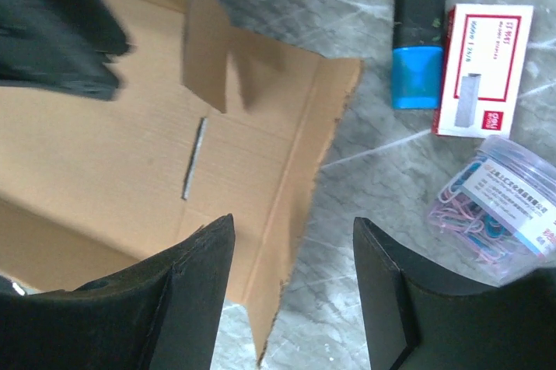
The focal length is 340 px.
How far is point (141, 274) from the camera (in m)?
0.084
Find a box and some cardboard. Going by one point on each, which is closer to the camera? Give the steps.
Box: pixel (487, 27), depth ≈ 17.3 cm
Cardboard: pixel (79, 160), depth ≈ 24.9 cm
Comparison: 17.3 < 24.9
Closer to the camera: box
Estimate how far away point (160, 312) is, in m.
0.074
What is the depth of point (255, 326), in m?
0.206
